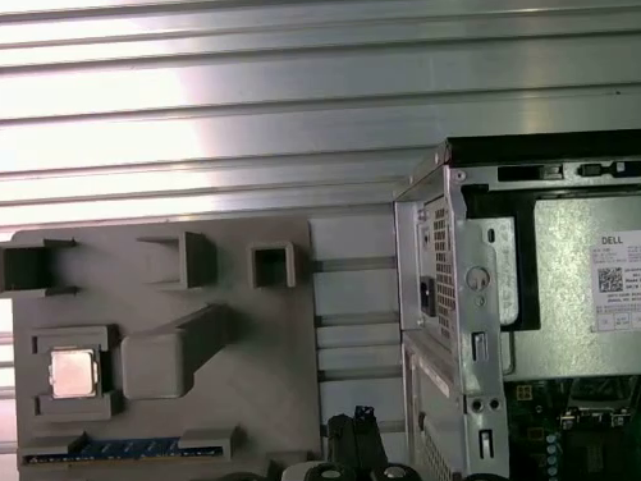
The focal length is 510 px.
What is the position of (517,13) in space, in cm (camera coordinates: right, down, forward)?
(14.9, -17.2, 37.7)

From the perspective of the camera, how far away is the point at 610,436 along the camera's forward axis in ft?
1.141

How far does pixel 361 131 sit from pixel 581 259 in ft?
0.666

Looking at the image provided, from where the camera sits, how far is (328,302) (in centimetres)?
37.2

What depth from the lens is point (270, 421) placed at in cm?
36.5

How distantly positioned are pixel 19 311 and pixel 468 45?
0.387 meters

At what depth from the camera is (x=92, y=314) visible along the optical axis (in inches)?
14.50

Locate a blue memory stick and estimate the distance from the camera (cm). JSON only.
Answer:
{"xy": [118, 449], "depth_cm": 34.9}

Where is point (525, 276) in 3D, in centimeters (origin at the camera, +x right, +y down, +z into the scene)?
(8.2, 1.5, 20.1)

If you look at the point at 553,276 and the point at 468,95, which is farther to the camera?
the point at 468,95

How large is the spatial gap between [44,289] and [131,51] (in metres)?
0.186

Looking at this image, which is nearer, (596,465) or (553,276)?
(553,276)

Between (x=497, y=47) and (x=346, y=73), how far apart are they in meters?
0.115

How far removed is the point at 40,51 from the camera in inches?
15.01

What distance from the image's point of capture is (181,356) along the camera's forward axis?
22.8 centimetres

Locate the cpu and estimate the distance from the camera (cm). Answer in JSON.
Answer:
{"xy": [72, 372], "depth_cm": 35.3}

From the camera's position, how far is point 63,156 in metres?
0.378

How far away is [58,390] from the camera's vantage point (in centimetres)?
35.3

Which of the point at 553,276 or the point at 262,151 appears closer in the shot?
the point at 553,276
